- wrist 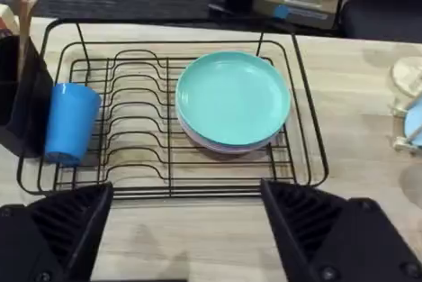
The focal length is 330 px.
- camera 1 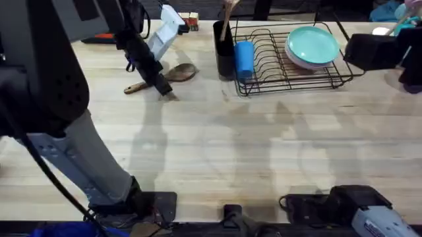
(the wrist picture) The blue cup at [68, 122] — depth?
Approximately 18.2 inches.
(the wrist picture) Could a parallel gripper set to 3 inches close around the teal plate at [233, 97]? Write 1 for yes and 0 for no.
0
